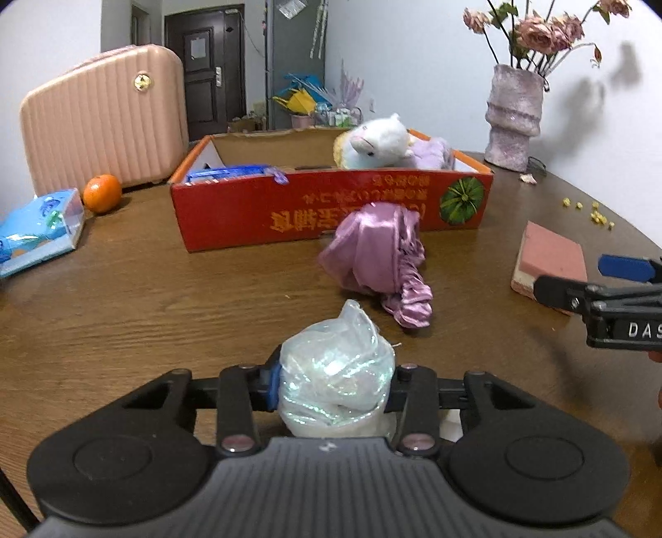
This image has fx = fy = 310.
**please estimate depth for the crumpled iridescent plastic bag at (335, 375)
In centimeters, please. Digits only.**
10.3

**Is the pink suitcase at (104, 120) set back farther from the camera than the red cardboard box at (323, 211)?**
Yes

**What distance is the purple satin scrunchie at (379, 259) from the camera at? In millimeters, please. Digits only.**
183

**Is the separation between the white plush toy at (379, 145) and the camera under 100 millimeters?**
No

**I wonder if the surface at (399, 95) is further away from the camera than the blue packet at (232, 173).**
Yes

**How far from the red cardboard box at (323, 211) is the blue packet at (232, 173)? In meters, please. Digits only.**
0.089

